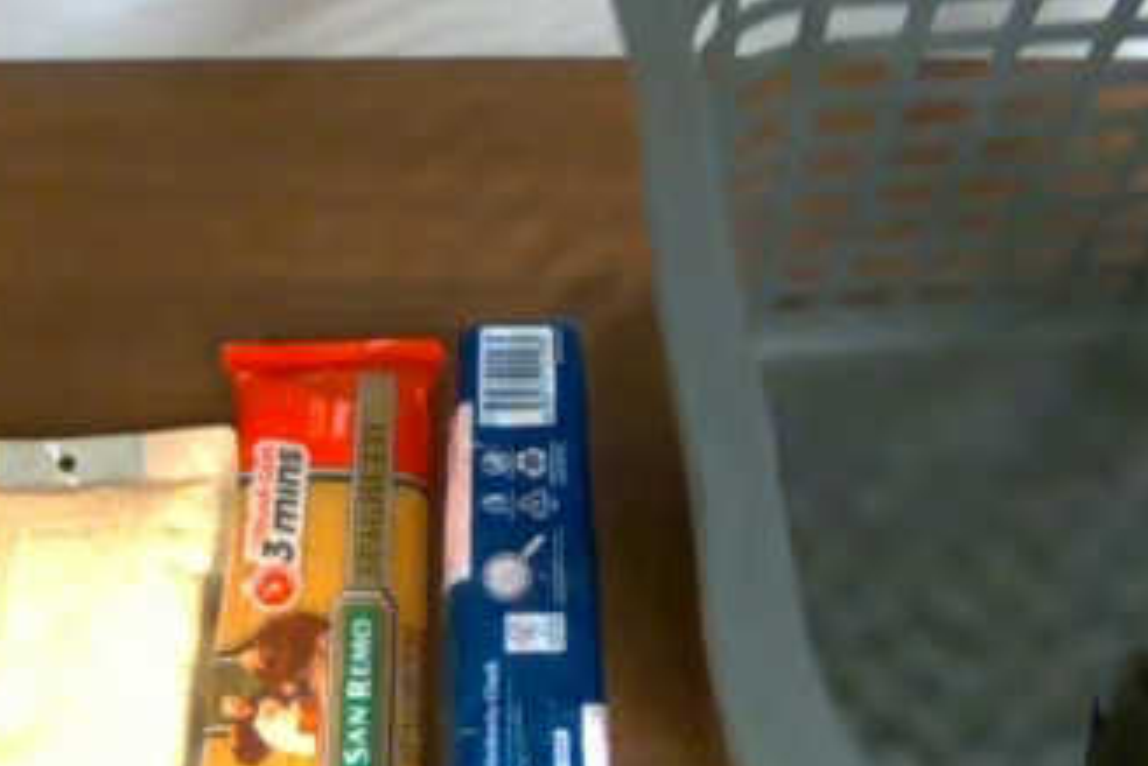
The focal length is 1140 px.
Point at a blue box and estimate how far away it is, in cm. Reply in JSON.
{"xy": [526, 718], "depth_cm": 40.0}
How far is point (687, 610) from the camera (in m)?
0.494
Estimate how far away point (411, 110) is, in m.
0.639
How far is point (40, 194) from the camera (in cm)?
60.8
